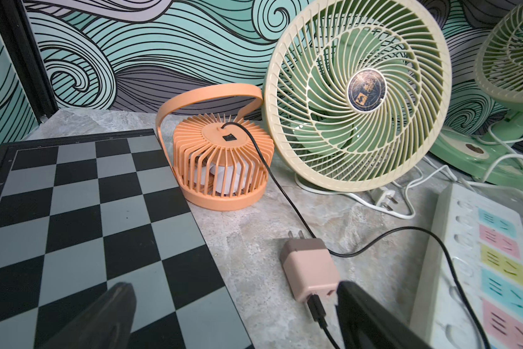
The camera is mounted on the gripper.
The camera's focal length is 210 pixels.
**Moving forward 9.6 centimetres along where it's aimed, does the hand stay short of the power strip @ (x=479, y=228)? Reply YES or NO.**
YES

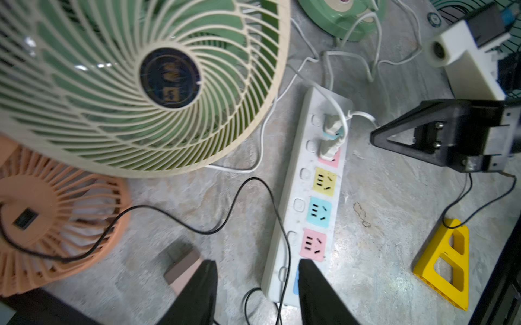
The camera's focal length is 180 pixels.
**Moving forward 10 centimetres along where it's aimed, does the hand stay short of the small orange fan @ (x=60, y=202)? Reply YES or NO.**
NO

